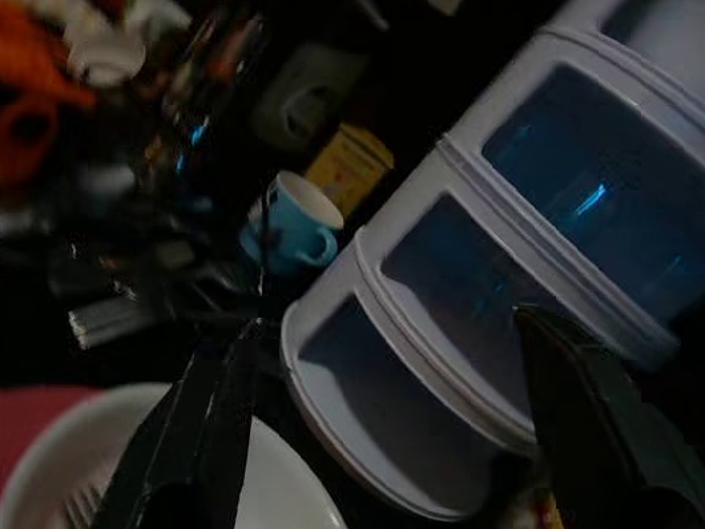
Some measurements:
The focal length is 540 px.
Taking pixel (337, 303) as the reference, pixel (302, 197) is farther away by 15.4 cm.
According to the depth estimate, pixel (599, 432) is 7.6 cm from the camera.
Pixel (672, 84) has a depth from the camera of 30.1 cm.
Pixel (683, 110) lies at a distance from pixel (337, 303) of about 25.4 cm.
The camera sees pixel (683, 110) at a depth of 30.1 cm.
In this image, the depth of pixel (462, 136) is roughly 36.3 cm.
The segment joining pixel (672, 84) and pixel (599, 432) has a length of 29.5 cm.
